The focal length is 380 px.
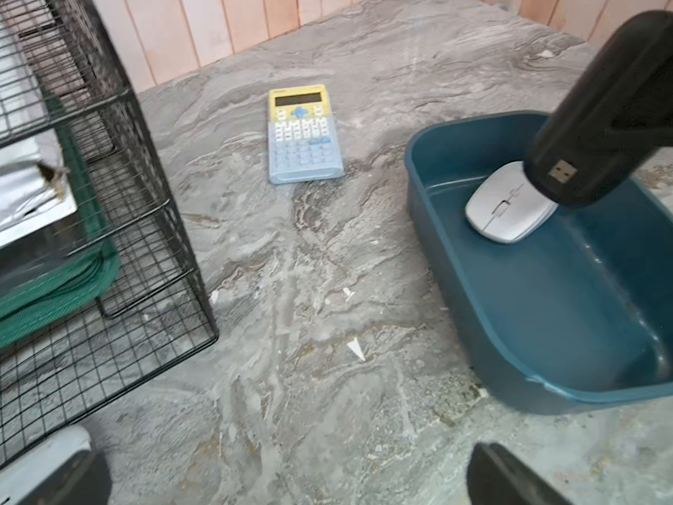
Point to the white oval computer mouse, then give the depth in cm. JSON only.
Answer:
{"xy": [499, 212], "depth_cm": 36.4}

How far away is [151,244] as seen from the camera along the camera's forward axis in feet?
1.183

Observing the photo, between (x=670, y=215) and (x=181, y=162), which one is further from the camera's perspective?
(x=181, y=162)

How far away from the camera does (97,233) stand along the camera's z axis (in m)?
0.223

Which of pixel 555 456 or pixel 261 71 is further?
pixel 261 71

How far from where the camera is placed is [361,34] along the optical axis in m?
0.618

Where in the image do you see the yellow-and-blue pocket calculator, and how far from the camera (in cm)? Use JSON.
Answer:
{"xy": [305, 135], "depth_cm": 43.8}

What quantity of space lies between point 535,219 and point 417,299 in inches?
4.88

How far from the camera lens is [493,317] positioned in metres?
0.325

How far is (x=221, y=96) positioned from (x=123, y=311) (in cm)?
32.2

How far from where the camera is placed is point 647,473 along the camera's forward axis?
0.271 metres

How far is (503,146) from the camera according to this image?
15.77 inches

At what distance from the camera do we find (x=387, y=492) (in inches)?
10.07

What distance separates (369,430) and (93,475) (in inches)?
8.73

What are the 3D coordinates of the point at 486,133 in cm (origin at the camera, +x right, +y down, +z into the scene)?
(14.0, -10.7, 38.6)

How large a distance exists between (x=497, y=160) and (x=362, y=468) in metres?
0.303

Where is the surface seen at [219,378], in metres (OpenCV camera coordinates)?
(-0.092, 0.091, 0.292)

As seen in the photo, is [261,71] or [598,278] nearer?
[598,278]

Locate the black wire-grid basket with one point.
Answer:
(164, 223)

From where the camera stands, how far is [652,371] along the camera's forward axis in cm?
30.5
